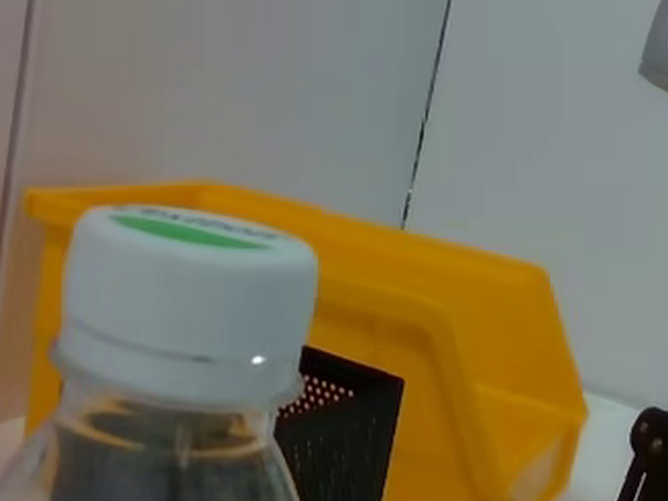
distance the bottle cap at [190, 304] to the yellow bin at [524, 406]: 0.42 meters
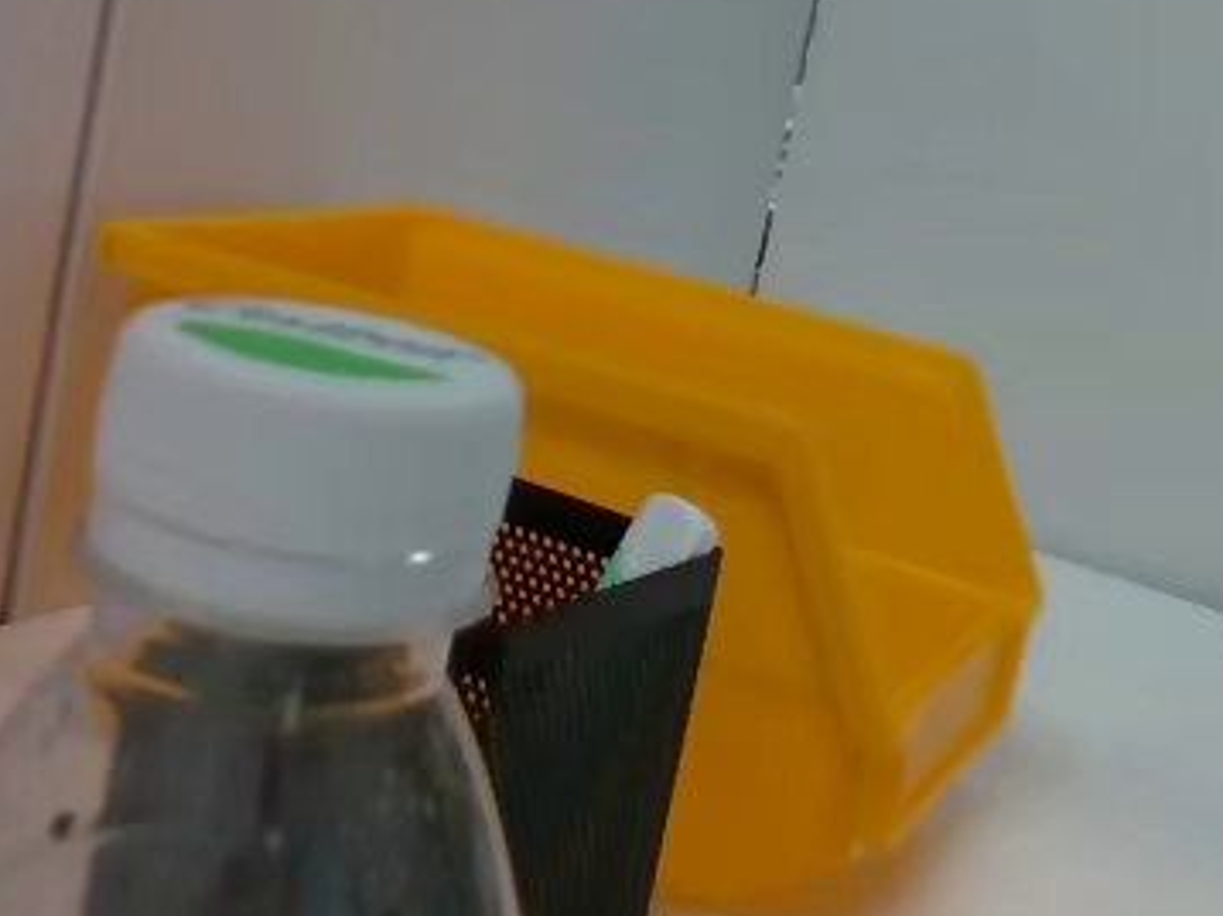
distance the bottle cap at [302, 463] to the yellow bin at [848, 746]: 0.31 meters
